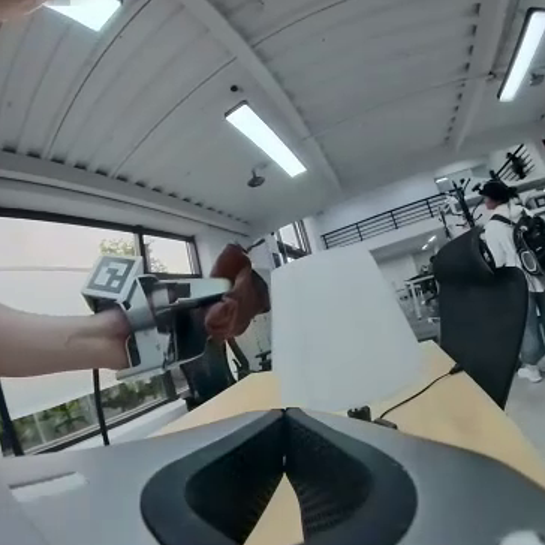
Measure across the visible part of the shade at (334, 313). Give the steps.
Actual size: about 16.8 cm
Opposite edges: (320, 254), (358, 406)
Size in the image = sqrt((358 - 320)^2 + (406 - 254)^2) = 157 px
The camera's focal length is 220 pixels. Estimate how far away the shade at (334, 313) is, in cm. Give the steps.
Depth = focal length * actual size / size in the image = 220 * 16.8 / 157 = 23.5 cm
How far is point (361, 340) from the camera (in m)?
0.220
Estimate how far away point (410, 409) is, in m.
0.465
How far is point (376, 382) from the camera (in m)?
0.203
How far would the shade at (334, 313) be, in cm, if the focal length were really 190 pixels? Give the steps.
Depth = focal length * actual size / size in the image = 190 * 16.8 / 157 = 20.3 cm
